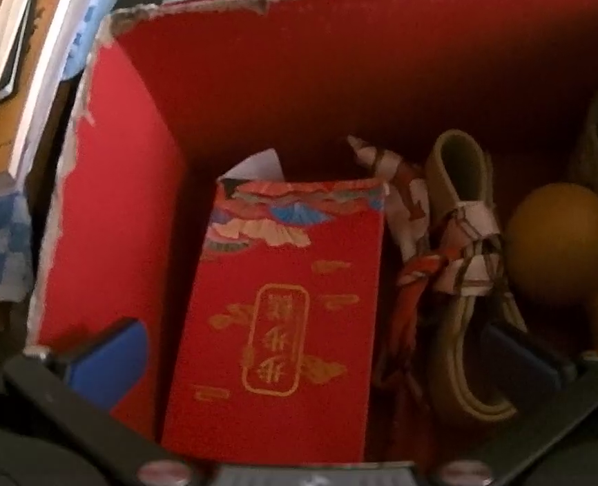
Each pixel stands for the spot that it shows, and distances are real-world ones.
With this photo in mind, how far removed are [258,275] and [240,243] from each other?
0.059 ft

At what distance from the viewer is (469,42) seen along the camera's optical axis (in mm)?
198

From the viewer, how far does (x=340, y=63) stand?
208 mm

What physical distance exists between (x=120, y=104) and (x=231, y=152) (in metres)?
0.082

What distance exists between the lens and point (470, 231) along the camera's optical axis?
204mm

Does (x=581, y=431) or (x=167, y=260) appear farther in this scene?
(x=167, y=260)

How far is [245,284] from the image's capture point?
0.705 ft

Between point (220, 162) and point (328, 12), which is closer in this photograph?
point (328, 12)

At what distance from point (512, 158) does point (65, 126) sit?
353 mm

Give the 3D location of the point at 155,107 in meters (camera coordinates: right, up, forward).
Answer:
(-0.068, 0.062, 0.228)

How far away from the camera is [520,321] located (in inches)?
7.86

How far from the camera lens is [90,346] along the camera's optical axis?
11.4 cm

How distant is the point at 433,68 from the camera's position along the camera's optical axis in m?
0.212

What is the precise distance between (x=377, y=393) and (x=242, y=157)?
0.139 meters

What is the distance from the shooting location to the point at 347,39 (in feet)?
0.644

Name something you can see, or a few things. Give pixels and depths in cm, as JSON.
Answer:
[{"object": "scarf", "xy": [413, 294], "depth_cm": 20.4}, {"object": "yellow gourd", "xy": [564, 251], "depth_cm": 19.3}, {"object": "belt", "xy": [460, 223], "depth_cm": 20.7}, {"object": "red packet", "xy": [282, 314], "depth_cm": 20.7}, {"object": "red box", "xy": [136, 167], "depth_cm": 20.6}]

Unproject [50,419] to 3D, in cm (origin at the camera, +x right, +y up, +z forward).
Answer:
(-4.0, -2.9, 7.2)

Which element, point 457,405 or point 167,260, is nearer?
point 457,405
